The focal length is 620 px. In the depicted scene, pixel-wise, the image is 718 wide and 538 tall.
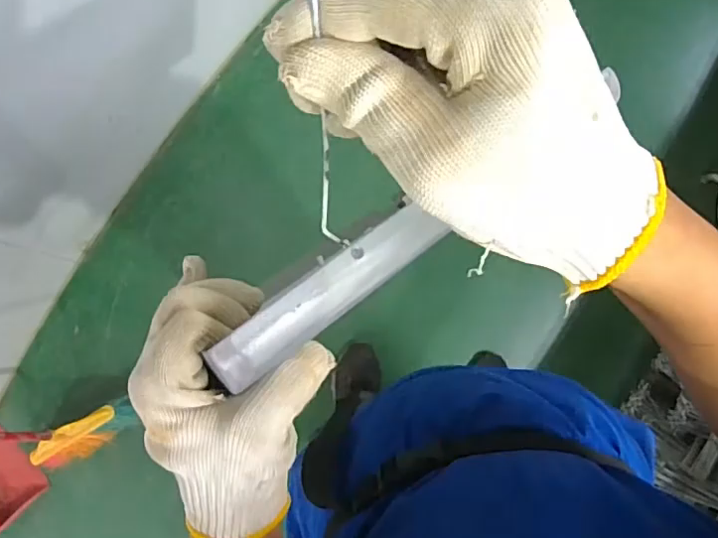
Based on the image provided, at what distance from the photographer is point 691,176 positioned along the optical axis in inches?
55.89

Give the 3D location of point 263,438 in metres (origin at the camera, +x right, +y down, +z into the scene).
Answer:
(-0.045, 0.079, 0.276)

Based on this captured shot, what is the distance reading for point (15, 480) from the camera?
1330 millimetres

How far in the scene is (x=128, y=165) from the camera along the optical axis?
129.7 cm

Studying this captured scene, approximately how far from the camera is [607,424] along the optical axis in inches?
19.41

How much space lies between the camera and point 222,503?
290 millimetres

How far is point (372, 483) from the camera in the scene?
45.0cm

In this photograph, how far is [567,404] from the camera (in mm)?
488

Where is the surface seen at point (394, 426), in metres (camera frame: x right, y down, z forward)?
(0.031, 0.135, 0.514)

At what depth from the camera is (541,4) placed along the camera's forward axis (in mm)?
152

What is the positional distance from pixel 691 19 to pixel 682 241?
1648mm

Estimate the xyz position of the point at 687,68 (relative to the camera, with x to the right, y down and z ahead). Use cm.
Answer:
(90.1, -56.7, 145.8)

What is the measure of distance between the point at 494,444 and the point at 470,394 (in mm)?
76

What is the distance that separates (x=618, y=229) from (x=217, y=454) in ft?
0.669

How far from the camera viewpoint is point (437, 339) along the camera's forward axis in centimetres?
133.9
